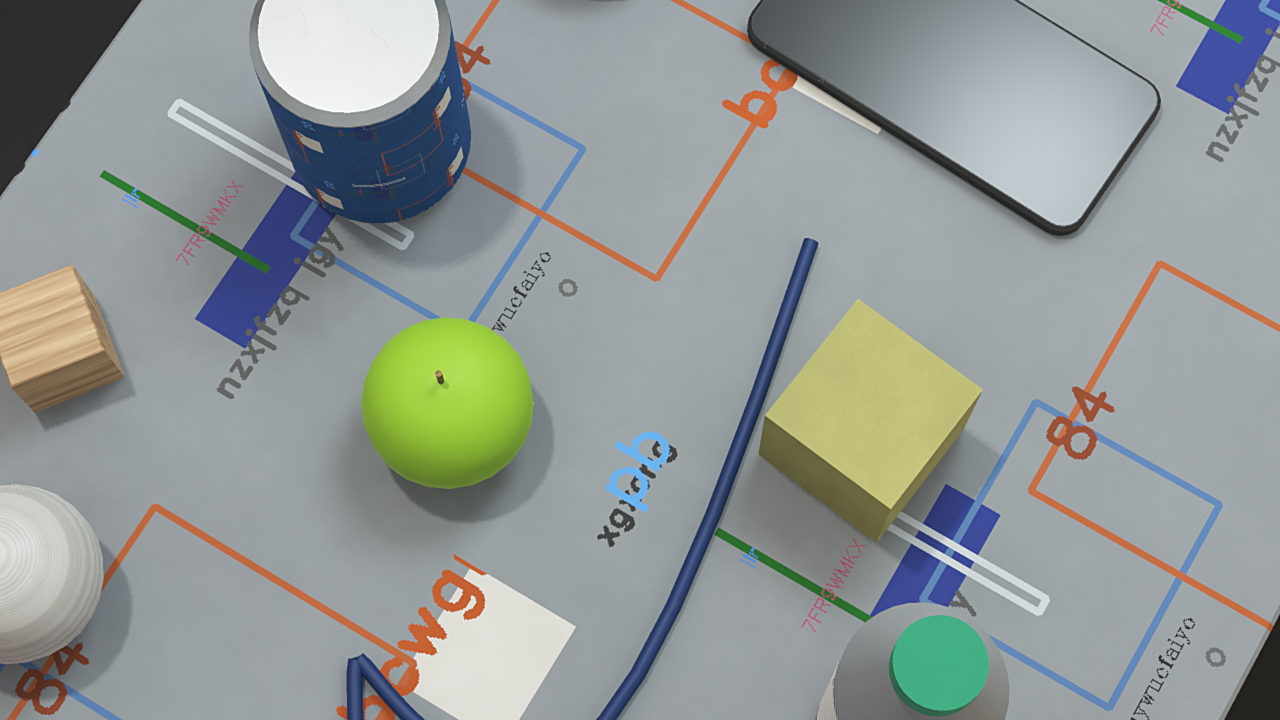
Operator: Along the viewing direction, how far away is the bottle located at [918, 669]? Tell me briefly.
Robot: Close to 73.7 cm.
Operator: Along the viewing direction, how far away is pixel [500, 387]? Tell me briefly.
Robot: Close to 88.2 cm.
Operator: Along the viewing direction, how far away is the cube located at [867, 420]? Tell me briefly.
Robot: Close to 87.3 cm.
